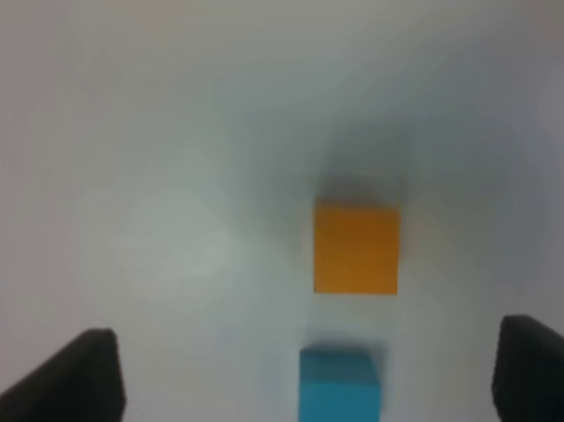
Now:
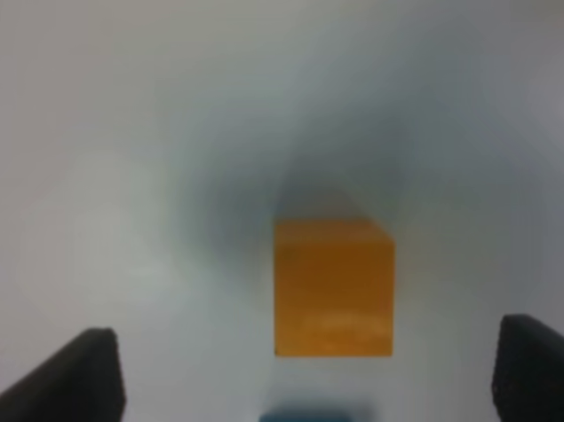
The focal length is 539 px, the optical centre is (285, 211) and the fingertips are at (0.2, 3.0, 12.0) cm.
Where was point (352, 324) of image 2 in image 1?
[368, 270]
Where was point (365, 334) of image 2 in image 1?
[378, 277]
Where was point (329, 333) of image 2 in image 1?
[352, 276]
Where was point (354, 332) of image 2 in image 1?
[370, 276]
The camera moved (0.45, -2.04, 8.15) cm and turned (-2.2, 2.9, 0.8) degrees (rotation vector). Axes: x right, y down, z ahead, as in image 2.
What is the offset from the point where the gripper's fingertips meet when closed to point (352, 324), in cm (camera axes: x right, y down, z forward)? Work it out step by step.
Same point in image 1: (368, 270)
Lens distortion: small
Without the rotation = (368, 270) rotated by (2.2, -2.9, -0.8) degrees = (341, 248)
Shift in y = 248 - 324 = -76 px
Pixels from centre = 248 - 211 = 37 px
Depth = (focal length · move down - pixels from centre · move ahead) / shift = (539 · (-2.04) - 37 · 8.15) / (-76) = (-1099.56 - 301.55) / (-76) = -1401.11 / (-76) = 18.4 cm
Right of the camera = (x - centre x) · depth / focal length = (352 - 285) · 18.4 / 539 = 2.3 cm
Down from the camera = (y - centre y) · depth / focal length = (324 - 211) · 18.4 / 539 = 3.9 cm
Offset = (right, down, depth) - fingertips = (2.3, 3.9, 18.4) - (0.2, 3.0, 12.0) = (2.1, 0.9, 6.4) cm
Between the fingers? no
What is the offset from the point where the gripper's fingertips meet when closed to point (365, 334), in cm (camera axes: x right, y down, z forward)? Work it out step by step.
Same point in image 1: (378, 277)
Lens distortion: small
Without the rotation = (378, 277) rotated by (2.2, -2.9, -0.8) degrees = (351, 255)
Shift in y = 255 - 334 = -79 px
Pixels from centre = 255 - 211 = 44 px
Depth = (focal length · move down - pixels from centre · move ahead) / shift = (539 · (-2.04) - 44 · 8.15) / (-79) = (-1099.56 - 358.6) / (-79) = -1458.16 / (-79) = 18.5 cm
Right of the camera = (x - centre x) · depth / focal length = (365 - 285) · 18.5 / 539 = 2.7 cm
Down from the camera = (y - centre y) · depth / focal length = (334 - 211) · 18.5 / 539 = 4.2 cm
Offset = (right, down, depth) - fingertips = (2.7, 4.2, 18.5) - (0.2, 3.0, 12.0) = (2.5, 1.2, 6.5) cm
Between the fingers? no
